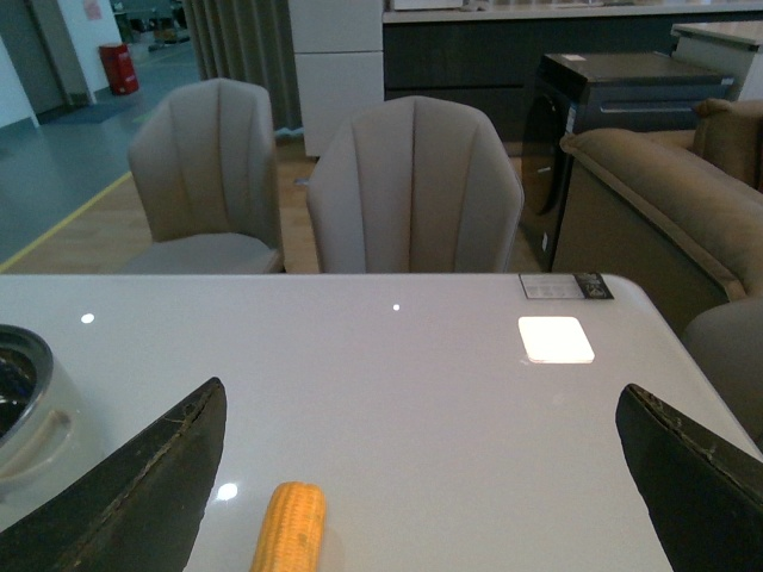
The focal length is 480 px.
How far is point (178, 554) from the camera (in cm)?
8.2
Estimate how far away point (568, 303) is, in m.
0.747
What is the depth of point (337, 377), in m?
0.615
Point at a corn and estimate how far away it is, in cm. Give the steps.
Position in the image: (290, 529)
Opposite edges: (262, 524), (323, 535)
Size in the image = sqrt((323 - 262)^2 + (535 - 524)^2) = 62 px
True size ≈ 5.1 cm
Depth = focal length * true size / size in the image = 480 * 5.1 / 62 = 39.5 cm
